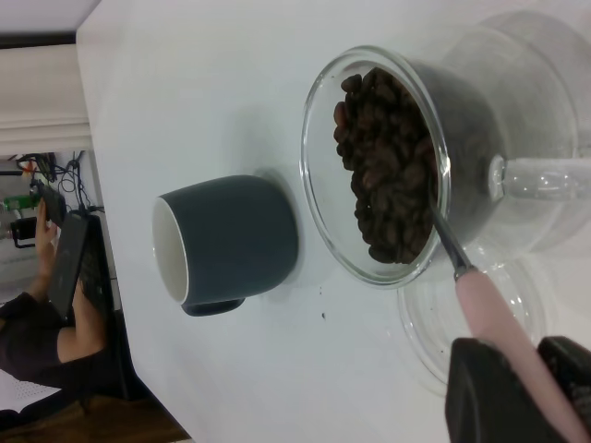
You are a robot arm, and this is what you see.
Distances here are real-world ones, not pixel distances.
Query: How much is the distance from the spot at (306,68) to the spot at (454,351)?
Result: 27.9cm.
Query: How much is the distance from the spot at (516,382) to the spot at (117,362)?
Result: 208.8cm.
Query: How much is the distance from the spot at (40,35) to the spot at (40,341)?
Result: 141.5cm.
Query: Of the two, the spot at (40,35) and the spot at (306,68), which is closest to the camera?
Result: The spot at (306,68).
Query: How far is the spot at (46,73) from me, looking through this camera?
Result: 92.0cm.
